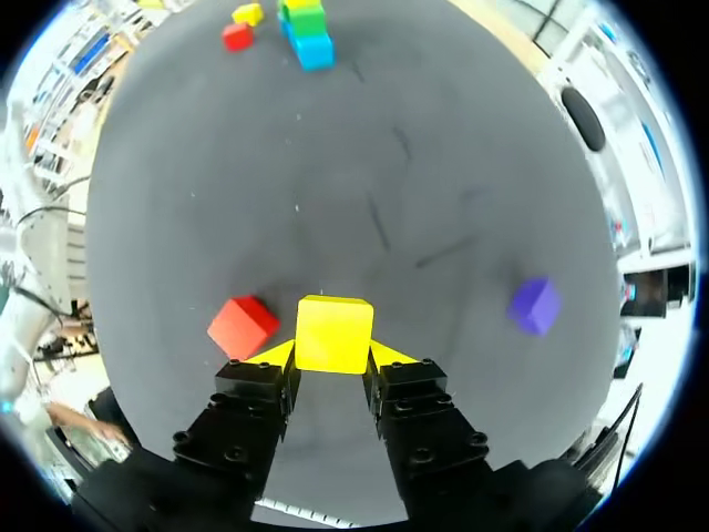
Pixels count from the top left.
Distance of pixel (176, 323) from the lens?
a: 681 mm b: 323 mm c: 1438 mm d: 153 mm
d
Distance of the purple cube @ (534, 306) from the lens?
a: 118 mm b: 204 mm
a
Distance of pixel (504, 389) from the lens?
a: 139 mm b: 87 mm
a
Distance of pixel (240, 161) from the lens?
a: 325 mm b: 41 mm c: 163 mm d: 82 mm
c
Distance of pixel (437, 442) from the lens?
a: 12 mm b: 6 mm c: 22 mm d: 43 mm
d
